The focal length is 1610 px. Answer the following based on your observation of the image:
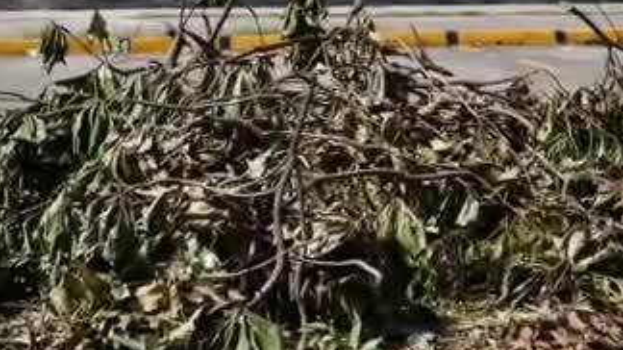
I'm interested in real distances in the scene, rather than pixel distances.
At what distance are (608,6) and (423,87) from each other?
1735 cm

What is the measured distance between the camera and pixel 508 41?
62.5ft

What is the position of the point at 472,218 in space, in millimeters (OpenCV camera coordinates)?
(657, 177, 6612)

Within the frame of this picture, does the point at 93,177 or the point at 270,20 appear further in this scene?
the point at 270,20

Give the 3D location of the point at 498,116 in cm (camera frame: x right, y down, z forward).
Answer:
(86, -27, 746)

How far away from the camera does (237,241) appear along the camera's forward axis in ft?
19.6

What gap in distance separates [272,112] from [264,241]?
1065mm

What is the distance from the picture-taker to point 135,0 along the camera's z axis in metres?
23.2

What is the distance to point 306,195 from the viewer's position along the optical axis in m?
6.25

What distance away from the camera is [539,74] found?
27.2ft

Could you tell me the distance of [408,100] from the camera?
738 centimetres

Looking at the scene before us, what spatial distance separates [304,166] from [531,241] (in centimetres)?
97

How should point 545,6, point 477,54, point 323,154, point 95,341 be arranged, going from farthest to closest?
point 545,6 > point 477,54 > point 323,154 > point 95,341

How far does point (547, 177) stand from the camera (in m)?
7.07

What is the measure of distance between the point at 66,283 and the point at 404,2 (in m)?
18.6

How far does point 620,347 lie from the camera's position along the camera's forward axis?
5878mm

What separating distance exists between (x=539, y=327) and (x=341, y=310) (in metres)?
0.74

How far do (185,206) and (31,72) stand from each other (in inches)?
392

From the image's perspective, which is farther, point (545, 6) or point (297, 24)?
point (545, 6)

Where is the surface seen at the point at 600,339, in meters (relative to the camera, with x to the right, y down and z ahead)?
(1.06, 0.60, 5.91)

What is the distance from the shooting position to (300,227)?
5.99m

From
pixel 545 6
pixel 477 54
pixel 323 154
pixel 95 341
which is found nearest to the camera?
pixel 95 341
